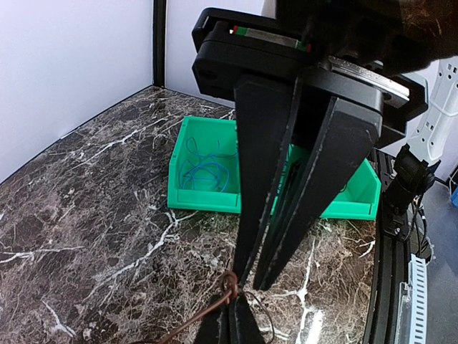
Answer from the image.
1. compared to the knot at (230, 279), is the green three-compartment plastic bin at (204, 177) farther from or closer to the camera?
farther
2. which way does the knot at (230, 279) move in the image to get to the green three-compartment plastic bin at (204, 177), up or down?
up
3. Is the gripper located left or right of the green three-compartment plastic bin at (204, 177) in the camera view?
right
